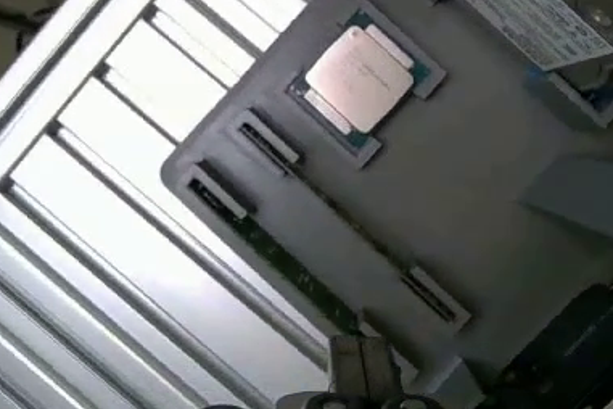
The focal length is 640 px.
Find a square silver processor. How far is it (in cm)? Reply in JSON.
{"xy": [362, 78], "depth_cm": 30.7}
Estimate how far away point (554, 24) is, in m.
0.243
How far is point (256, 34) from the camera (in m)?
0.330
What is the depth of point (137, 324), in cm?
32.8
